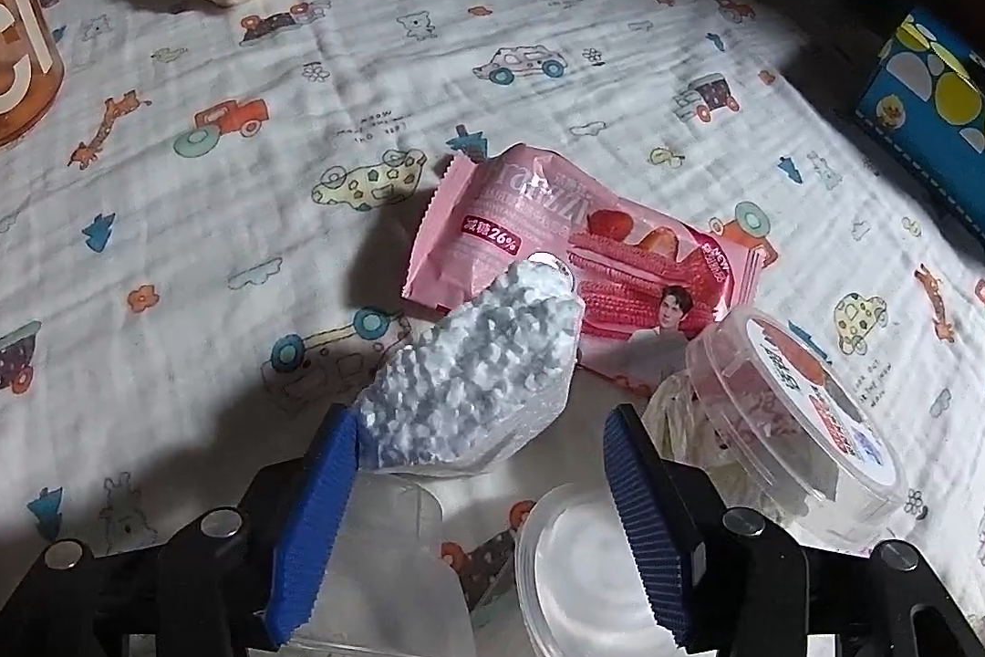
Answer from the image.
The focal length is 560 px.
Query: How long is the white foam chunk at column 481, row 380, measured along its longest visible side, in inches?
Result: 2.3 in
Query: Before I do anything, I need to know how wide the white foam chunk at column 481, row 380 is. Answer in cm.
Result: 3.5 cm
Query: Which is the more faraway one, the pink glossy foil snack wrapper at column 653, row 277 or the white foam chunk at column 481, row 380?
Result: the pink glossy foil snack wrapper
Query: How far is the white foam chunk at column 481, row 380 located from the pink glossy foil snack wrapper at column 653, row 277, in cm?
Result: 10.9 cm
